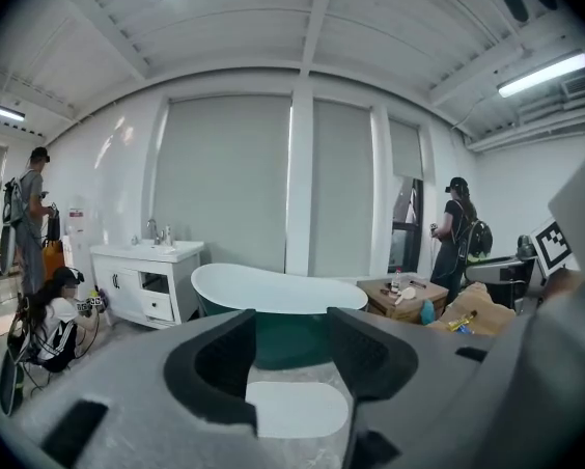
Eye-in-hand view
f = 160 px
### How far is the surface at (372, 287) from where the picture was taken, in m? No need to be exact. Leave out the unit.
1.19

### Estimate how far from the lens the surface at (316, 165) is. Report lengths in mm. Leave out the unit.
1621

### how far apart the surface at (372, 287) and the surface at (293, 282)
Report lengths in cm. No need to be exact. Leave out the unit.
71

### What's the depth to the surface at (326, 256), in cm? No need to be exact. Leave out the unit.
172

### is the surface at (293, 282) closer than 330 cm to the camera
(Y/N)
Y.

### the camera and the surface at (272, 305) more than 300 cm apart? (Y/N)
N.

